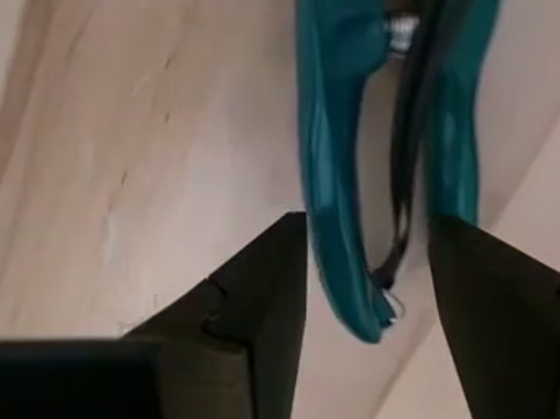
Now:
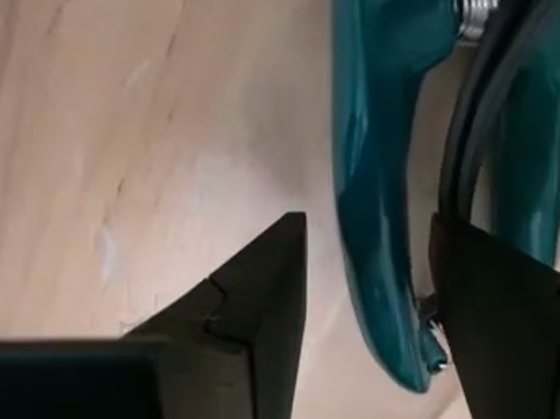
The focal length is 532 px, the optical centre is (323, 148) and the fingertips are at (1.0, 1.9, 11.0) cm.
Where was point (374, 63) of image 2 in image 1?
[328, 73]
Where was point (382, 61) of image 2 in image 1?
[334, 71]
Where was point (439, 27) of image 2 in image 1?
[375, 43]
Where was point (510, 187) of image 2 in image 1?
[438, 166]
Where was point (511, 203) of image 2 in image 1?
[440, 179]
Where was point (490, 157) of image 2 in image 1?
[422, 145]
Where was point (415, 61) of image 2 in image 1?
[358, 70]
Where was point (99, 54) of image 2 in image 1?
[111, 67]
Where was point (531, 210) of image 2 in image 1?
[456, 184]
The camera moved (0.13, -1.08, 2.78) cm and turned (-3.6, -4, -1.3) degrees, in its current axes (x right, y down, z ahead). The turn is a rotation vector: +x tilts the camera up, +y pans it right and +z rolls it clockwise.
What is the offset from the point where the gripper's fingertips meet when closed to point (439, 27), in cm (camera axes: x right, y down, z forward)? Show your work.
Match in image 1: (375, 43)
Lens distortion: small, but the point shifts too little to triangulate reliably
Depth ≈ 9.1 cm
Right of the camera = (x - centre x) × depth / focal length = (439 - 323) × 9.1 / 532 = 2.0 cm
Down from the camera = (y - centre y) × depth / focal length = (27 - 148) × 9.1 / 532 = -2.1 cm
Offset = (right, down, depth) - fingertips = (2.0, -2.1, 9.1) - (1.0, 1.9, 11.0) = (1.0, -4.0, -1.9) cm
Is that point where the fingertips would close? no
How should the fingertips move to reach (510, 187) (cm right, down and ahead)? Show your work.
Match in image 1: (438, 166)
Lens distortion: small
With the camera's turn undone = (438, 166) rotated by (3.6, 4, 1.3) degrees = (477, 136)
Parallax in y = 136 - 187 = -51 px
Pixels from centre = 136 - 148 = -12 px
Depth = (focal length × move down - pixels from centre × move ahead) / parallax = (532 × (-1.08) - (-12) × 2.78) / (-51) = (-574.56 - (-33.36)) / (-51) = -541.2 / (-51) = 10.6 cm
Right of the camera = (x - centre x) × depth / focal length = (510 - 323) × 10.6 / 532 = 3.7 cm
Down from the camera = (y - centre y) × depth / focal length = (187 - 148) × 10.6 / 532 = 0.8 cm
Offset = (right, down, depth) - fingertips = (3.7, 0.8, 10.6) - (1.0, 1.9, 11.0) = (2.7, -1.1, -0.4) cm
Is that point where the fingertips would close? maybe
